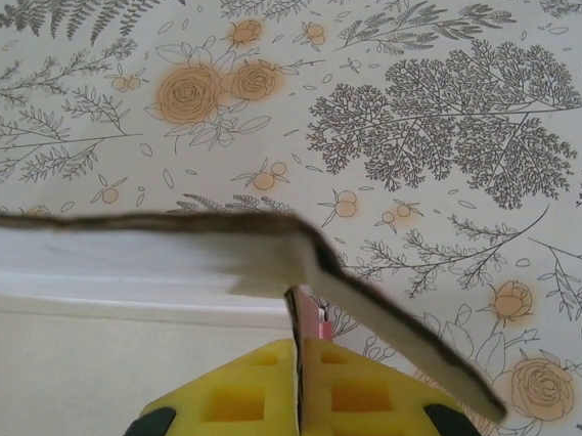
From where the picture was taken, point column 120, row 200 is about 228 millimeters away.
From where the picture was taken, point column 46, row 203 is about 232 millimeters away.
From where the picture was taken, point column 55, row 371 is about 202 millimeters away.
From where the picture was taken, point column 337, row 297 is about 201 millimeters away.
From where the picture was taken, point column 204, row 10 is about 266 millimeters away.
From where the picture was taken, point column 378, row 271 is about 203 millimeters away.
